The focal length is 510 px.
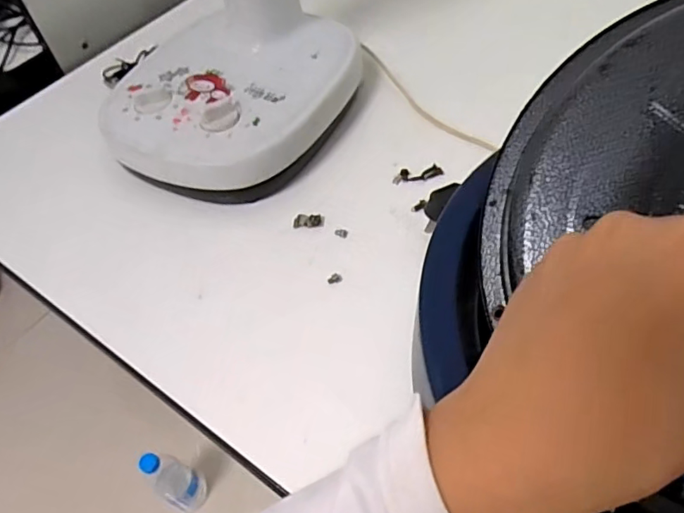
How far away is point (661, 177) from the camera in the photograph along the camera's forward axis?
229 millimetres

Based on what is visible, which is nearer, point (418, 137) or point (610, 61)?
point (610, 61)

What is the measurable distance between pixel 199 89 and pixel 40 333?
41.75 inches

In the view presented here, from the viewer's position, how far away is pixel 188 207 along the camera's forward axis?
0.384m

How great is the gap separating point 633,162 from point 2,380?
1388 mm

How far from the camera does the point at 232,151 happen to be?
0.369 m

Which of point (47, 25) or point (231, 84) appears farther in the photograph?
point (47, 25)

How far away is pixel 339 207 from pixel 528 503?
0.937ft

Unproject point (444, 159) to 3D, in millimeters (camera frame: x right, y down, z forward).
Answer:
(83, -79, 420)

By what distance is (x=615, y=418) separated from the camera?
5.09 inches

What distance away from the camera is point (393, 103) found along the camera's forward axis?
0.466 metres

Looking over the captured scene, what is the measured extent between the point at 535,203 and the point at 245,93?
253mm

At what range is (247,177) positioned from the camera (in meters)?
0.367

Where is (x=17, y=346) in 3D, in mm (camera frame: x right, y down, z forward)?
(-765, 212, 1206)

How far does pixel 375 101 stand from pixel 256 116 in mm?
129

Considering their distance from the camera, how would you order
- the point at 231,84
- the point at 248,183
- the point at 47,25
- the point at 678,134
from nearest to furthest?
the point at 678,134, the point at 248,183, the point at 231,84, the point at 47,25

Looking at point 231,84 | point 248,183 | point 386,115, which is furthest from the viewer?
point 386,115

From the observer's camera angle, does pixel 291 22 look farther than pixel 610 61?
Yes

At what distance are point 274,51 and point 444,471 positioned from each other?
38.2 cm

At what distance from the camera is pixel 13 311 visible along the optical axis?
1196 millimetres

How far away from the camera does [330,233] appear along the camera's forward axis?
378mm

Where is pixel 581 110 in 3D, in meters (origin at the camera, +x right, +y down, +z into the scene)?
(0.112, -0.068, 0.242)

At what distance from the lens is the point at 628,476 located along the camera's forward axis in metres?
0.127
